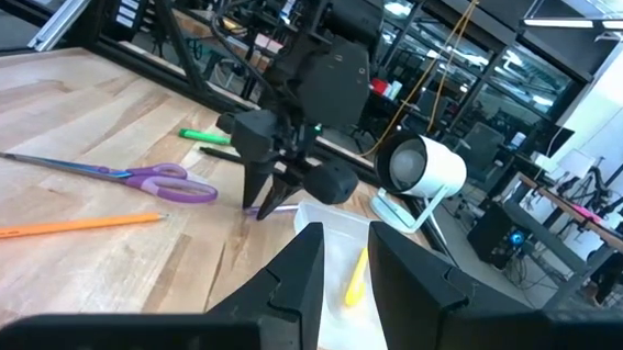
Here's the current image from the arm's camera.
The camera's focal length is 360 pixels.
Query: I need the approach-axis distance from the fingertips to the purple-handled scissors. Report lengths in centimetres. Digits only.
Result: 27.6
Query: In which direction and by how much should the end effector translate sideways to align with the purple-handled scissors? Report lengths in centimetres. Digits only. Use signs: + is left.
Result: 19.2
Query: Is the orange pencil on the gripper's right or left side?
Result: left
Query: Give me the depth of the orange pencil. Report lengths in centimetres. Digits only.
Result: 30.3
